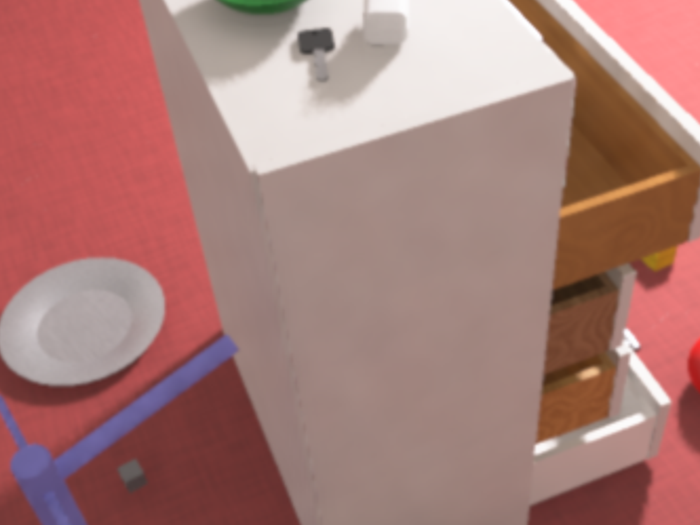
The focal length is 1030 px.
Quick one: depth of the key near x=317, y=47? Give it in inches. Just the number. Answer: 26.5
Please report the distance between the lens and the surface at x=597, y=235. Give it in inches. Just the number. Answer: 30.7
what is distance of the surface at x=270, y=485 to the camera
Give it in inches. Just the number. Answer: 42.9
camera to the surface at x=277, y=239 distance pls
Give it in inches. Just the number. Answer: 25.0
